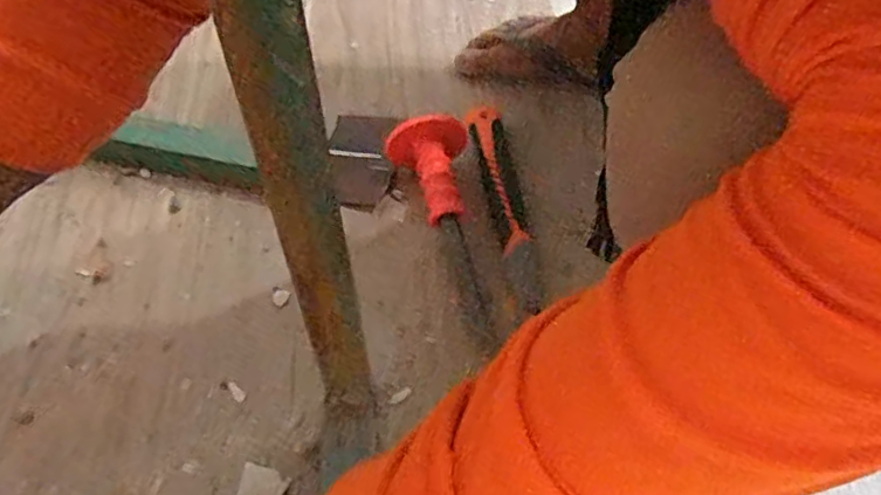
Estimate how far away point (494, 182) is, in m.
0.660
